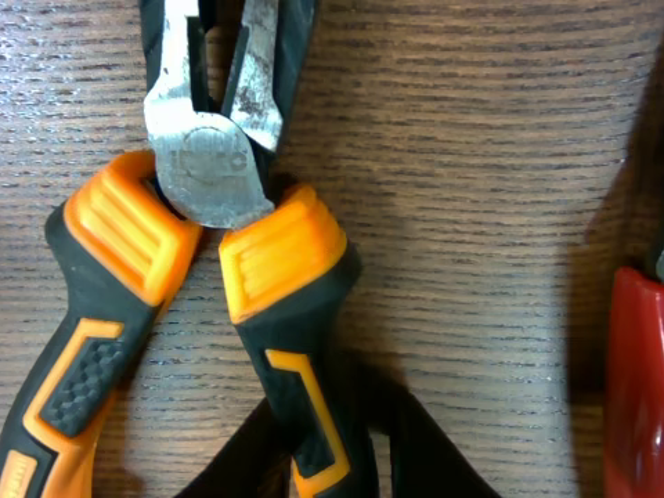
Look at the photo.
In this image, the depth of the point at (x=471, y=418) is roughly 9.7cm.
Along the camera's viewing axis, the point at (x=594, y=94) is 7.2cm out.
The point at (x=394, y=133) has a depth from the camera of 7.6cm.
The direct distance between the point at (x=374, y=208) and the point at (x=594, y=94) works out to 4.1cm.
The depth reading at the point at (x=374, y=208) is 8.1cm.
